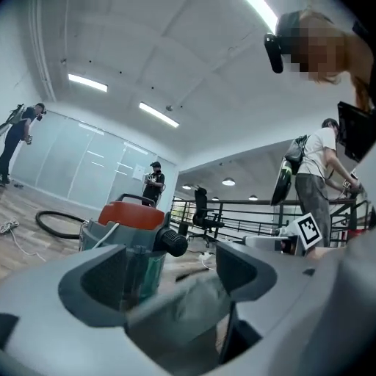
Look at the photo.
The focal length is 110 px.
The black ribbed stub located at <174, 242> and the surface at <252, 140> differ in depth, and the closer of them is the black ribbed stub located at <174, 242>.
Along the camera's viewing axis, the surface at <94, 226> is 0.24 m out.
A straight line from the surface at <252, 140> to the vacuum located at <130, 234> would be 3.11 m long.
The z-distance from the camera to the vacuum located at <130, 234> is 0.25 m.
Between the surface at <171, 284> and the surface at <159, 140>, the lens is nearest to the surface at <171, 284>.
The camera is separated from the surface at <226, 99> by 2.78 m.
Looking through the camera, the surface at <105, 107> is about 2.75 m away.
The direct distance between the black ribbed stub located at <174, 242> and the surface at <94, 226> works out to 0.23 m.
